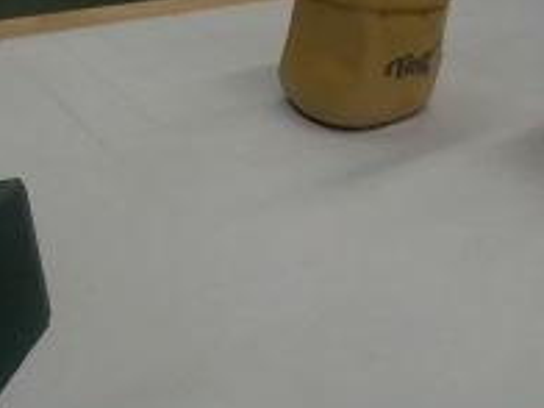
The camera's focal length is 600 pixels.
The spot at pixel (x=162, y=68) further away than the spot at pixel (x=87, y=18)? Return JSON. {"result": false}
Given the spot at pixel (x=345, y=29) and the spot at pixel (x=234, y=31), return the one farther from the camera. Return JSON. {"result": "spot at pixel (x=234, y=31)"}
Estimate how far from the lens the spot at pixel (x=65, y=309) is. Answer in inches. Return JSON. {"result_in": 7.5}
